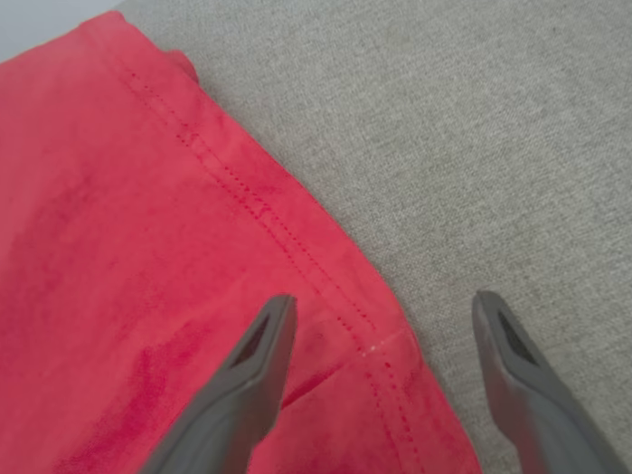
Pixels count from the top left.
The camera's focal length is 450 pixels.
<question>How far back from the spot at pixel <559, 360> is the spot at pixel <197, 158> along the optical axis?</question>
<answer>The spot at pixel <197, 158> is more remote from the camera than the spot at pixel <559, 360> by 72 millimeters.</answer>
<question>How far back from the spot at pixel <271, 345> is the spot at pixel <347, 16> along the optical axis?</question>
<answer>The spot at pixel <347, 16> is more remote from the camera than the spot at pixel <271, 345> by 105 millimeters.</answer>
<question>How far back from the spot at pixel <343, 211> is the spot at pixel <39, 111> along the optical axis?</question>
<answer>The spot at pixel <39, 111> is more remote from the camera than the spot at pixel <343, 211> by 66 millimeters.</answer>
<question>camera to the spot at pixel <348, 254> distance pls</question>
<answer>The depth of the spot at pixel <348, 254> is 136 millimeters.</answer>
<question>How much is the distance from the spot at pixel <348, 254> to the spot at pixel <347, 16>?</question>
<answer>Between the spot at pixel <348, 254> and the spot at pixel <347, 16>, the distance is 116 millimeters.</answer>
